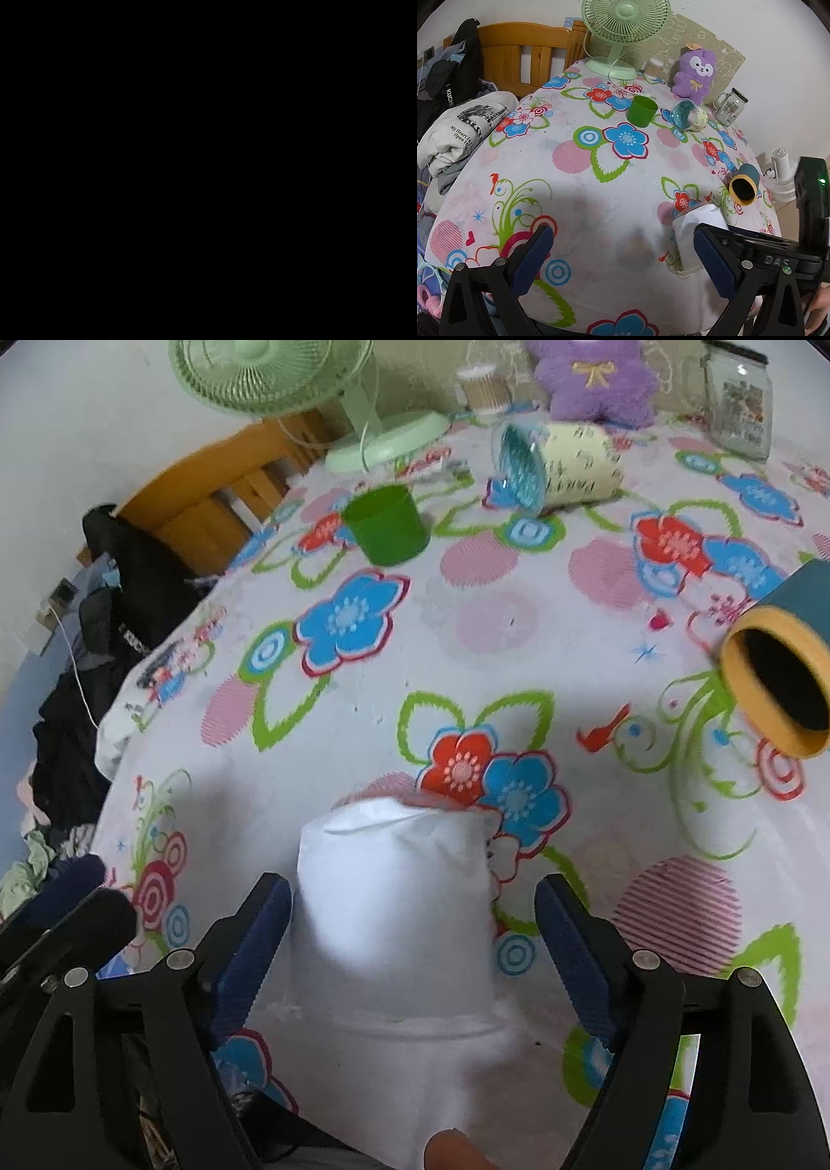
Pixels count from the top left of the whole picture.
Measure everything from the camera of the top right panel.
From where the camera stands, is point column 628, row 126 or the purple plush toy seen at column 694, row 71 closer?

Point column 628, row 126 is nearer the lens.

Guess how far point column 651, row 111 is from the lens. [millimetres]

Its depth is about 300 millimetres.

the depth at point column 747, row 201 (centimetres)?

Point column 747, row 201 sits about 28.2 centimetres away.

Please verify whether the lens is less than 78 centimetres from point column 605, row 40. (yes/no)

Yes.

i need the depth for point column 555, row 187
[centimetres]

Roughly 19.5 centimetres.

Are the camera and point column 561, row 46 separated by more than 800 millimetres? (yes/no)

No.

